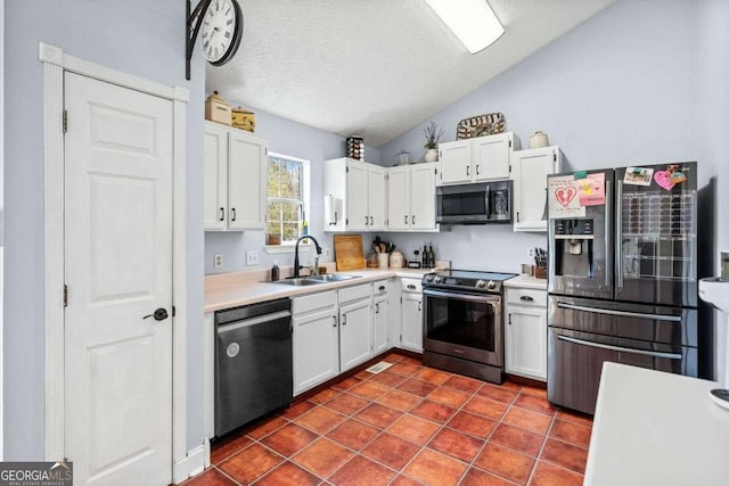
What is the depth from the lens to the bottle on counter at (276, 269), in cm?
333.4
